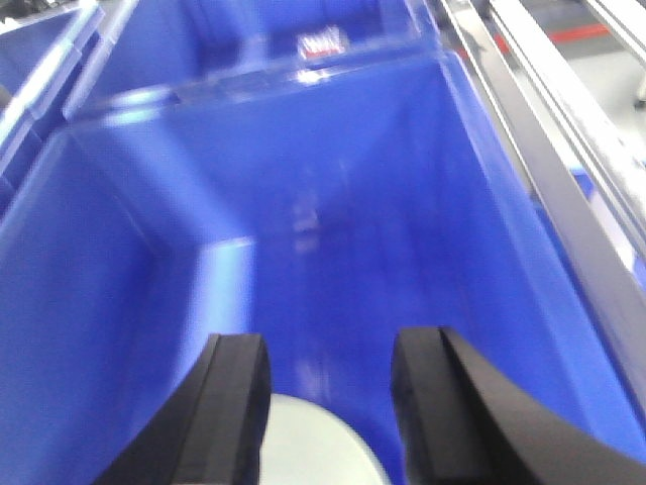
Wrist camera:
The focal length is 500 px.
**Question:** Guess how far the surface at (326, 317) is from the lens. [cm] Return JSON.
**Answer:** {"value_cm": 45.5}

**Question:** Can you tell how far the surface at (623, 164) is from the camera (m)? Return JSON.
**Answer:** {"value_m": 0.539}

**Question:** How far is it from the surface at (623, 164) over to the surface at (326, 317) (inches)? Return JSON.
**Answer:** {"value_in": 14.3}

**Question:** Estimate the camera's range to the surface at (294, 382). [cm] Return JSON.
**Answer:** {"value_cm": 41.6}

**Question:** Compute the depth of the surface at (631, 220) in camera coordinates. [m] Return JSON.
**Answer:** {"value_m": 0.502}

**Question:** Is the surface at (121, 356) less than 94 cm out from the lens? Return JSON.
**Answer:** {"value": true}

